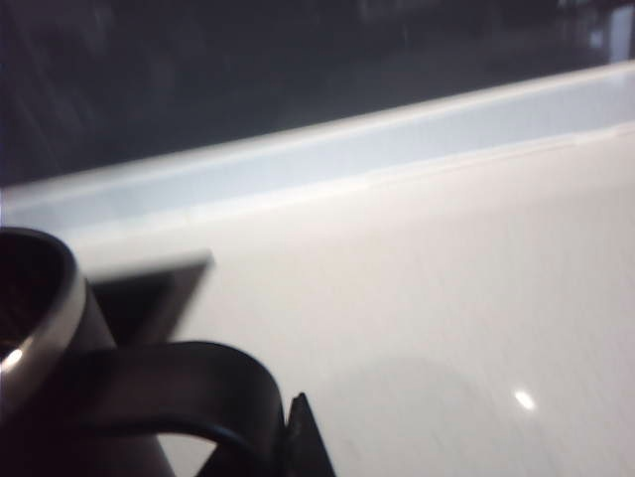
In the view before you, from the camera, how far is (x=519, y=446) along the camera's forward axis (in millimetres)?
177

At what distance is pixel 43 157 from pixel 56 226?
0.07 m

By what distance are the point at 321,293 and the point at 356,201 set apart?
141 millimetres

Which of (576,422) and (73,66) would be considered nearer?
(576,422)

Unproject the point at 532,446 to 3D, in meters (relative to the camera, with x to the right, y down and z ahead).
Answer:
(0.081, 0.081, 0.176)

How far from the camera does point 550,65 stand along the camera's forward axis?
0.41 m

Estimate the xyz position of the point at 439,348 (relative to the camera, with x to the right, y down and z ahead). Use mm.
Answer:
(59, 57, 231)

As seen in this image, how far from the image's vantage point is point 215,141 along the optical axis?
0.46 m

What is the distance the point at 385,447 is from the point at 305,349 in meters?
0.08

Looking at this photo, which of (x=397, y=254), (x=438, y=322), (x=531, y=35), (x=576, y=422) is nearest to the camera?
(x=576, y=422)

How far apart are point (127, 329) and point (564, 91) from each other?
40.9 centimetres

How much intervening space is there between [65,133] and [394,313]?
1.295 ft

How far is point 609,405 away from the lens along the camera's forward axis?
0.602 feet

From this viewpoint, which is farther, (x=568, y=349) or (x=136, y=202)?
(x=136, y=202)

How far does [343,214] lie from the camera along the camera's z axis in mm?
394

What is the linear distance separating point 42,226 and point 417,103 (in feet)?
1.35

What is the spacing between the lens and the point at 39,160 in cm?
47.8

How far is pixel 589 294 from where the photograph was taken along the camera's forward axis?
24.3cm

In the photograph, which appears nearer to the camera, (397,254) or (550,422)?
(550,422)

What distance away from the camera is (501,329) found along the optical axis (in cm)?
23.4

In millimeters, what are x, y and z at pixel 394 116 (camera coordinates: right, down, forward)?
(67, -113, 427)

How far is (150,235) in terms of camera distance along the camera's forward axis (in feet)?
1.46

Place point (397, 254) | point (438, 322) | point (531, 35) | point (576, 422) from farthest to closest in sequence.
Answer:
point (531, 35), point (397, 254), point (438, 322), point (576, 422)
